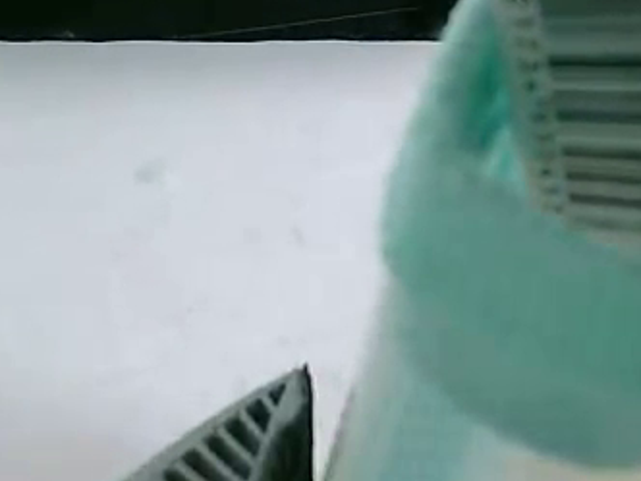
### Depth estimate for the surface at (369, 138), please. [metres] Answer in a sentence.
The z-distance from the camera to the surface at (369, 138) is 0.46 meters.

### What is the depth value of the pouch seen at (603, 331) (metres)? Answer in a sentence.
The pouch seen at (603, 331) appears at a camera distance of 0.07 meters.

### The surface at (508, 439) is less than 0.05 meters from camera, true? (yes/no)
No

### Depth-wise, the surface at (188, 159) or the surface at (24, 340): which comes first? Answer in a sentence.
The nearer to the camera, of the surface at (188, 159) and the surface at (24, 340), is the surface at (24, 340).

### Given the surface at (53, 254) and the surface at (111, 424), return the one farther from the camera. Answer in a sentence.
Between the surface at (111, 424) and the surface at (53, 254), the one that lies farther from the camera is the surface at (53, 254).

